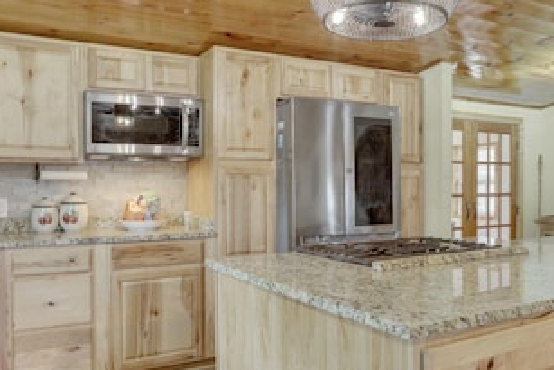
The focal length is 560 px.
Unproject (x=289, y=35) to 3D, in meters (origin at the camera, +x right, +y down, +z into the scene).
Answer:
(0.10, -0.98, 3.68)

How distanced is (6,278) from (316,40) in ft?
7.67

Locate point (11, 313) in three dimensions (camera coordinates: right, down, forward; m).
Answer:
(-1.38, 0.68, 3.12)

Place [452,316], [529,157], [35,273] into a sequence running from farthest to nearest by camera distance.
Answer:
[529,157]
[35,273]
[452,316]

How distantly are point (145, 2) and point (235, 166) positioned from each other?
1110 millimetres

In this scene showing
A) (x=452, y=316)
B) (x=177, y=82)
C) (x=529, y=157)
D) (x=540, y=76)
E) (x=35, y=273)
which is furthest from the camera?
(x=529, y=157)

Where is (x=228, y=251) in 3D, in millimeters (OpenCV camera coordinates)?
(-295, 427, 3601)

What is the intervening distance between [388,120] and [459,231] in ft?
7.83

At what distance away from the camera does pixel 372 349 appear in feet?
4.31

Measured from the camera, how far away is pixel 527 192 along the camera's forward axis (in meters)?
6.11

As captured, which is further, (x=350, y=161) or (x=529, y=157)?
(x=529, y=157)

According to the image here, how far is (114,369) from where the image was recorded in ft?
10.9

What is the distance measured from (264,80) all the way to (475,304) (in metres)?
2.69

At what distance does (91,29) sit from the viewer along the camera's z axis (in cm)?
347

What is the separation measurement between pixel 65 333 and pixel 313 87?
2.17 metres

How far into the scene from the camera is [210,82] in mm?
3668

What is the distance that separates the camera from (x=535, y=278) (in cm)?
160

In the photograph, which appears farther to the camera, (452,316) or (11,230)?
(11,230)

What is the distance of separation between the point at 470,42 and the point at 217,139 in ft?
6.43

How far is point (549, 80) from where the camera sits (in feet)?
16.7

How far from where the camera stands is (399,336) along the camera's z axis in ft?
3.89

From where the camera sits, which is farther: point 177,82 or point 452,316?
point 177,82

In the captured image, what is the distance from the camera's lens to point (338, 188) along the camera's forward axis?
375 centimetres
